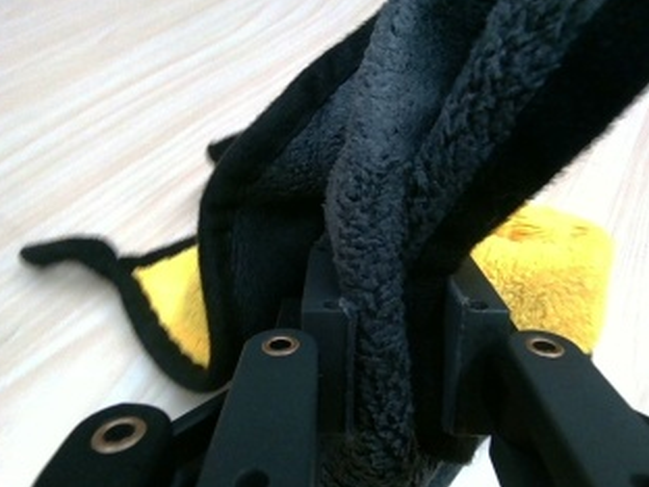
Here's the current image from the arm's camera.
**What's the front-to-back distance from the dark fleece cloth at [394, 202] to the spot at pixel [296, 48], relative to the camera in centimeters?**
22.5cm

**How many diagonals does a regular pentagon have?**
A regular pentagon has five diagonals.

**What's the distance from my viewpoint to the spot at pixel [421, 98] in centimeters?**
7.6cm

**how far is the spot at pixel [350, 267] from the dark fleece cloth at [394, 202] in real life
I need it in centimeters.**
1.4cm

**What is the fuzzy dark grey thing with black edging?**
A plush fabric cloth

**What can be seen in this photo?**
A dark grey and yellow cloth with black trim, black gripper jaws, and a pale wood-grain surface.

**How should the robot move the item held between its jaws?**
Keep a firm grip on the bunched fabric and lift it slowly so the loose edges don't snag.

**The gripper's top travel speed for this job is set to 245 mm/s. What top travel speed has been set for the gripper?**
The top travel speed is set to 245 mm/s.

**In this photo, does the spot at pixel [283, 180] lie less than 20cm from the point the shot was taken from?**
yes

